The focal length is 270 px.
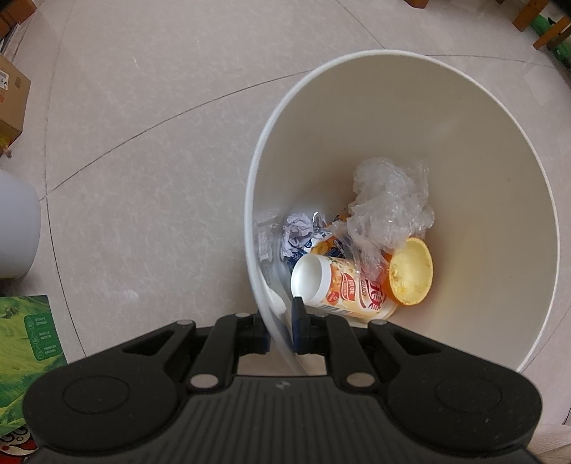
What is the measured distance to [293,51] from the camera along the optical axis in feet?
1.392

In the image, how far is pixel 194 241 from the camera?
373 mm

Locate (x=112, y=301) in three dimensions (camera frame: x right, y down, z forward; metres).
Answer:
(-0.268, 0.094, 0.357)

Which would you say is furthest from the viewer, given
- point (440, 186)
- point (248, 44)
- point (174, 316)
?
point (248, 44)

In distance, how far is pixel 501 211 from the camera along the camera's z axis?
0.564 feet

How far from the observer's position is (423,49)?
445 mm

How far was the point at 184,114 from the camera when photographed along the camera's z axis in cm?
39.6

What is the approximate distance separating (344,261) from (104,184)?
39.8 centimetres

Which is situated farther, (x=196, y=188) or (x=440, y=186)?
(x=196, y=188)

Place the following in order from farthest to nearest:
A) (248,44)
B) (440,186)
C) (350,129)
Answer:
1. (248,44)
2. (440,186)
3. (350,129)

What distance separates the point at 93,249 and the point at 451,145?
499 millimetres

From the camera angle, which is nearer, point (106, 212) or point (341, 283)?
point (341, 283)

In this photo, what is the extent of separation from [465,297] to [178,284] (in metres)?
0.358

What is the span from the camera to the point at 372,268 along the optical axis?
268 mm

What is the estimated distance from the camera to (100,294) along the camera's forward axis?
357mm

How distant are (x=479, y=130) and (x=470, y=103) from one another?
2.4 centimetres

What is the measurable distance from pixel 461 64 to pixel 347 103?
599 mm

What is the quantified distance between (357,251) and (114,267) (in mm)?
355

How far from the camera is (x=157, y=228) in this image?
1.223ft

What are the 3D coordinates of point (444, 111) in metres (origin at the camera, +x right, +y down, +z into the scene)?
(0.124, -0.101, 0.162)

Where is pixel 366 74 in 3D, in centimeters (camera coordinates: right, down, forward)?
(5.3, -10.7, 14.2)

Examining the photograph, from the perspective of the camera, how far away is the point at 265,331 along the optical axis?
0.104 m

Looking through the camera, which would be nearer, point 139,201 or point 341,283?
point 341,283
